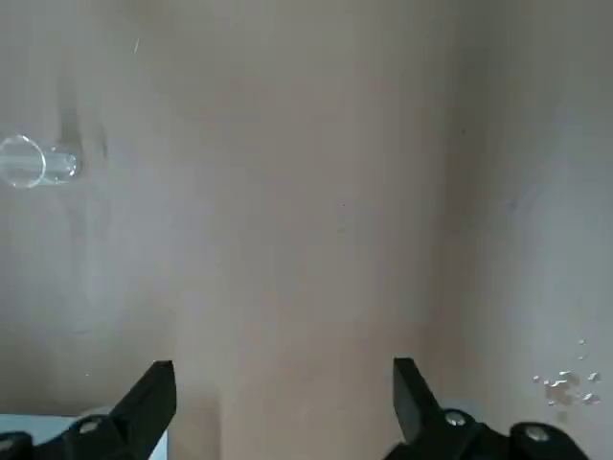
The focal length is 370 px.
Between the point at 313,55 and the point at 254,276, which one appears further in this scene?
the point at 254,276

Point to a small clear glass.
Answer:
(25, 160)

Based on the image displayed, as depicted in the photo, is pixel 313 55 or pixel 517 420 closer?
pixel 313 55

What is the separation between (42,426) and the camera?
0.443 meters

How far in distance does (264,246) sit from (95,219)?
7.81 inches

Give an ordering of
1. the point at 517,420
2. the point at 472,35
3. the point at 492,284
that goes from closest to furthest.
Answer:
the point at 472,35, the point at 492,284, the point at 517,420

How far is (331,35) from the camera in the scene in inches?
15.48

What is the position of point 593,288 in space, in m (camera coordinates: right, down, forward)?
(0.339, 0.068, 0.437)

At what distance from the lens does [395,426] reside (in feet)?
1.531

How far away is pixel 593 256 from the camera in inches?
16.95

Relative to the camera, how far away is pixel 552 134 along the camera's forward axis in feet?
1.341

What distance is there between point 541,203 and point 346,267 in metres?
0.235

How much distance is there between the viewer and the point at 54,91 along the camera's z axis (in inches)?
15.87

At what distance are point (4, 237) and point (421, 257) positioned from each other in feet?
1.600

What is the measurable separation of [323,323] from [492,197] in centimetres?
24.4

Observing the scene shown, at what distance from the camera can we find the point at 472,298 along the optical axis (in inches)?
17.30

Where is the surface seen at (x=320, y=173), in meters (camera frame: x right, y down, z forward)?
(0.014, -0.065, 0.417)

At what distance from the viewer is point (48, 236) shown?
1.407ft
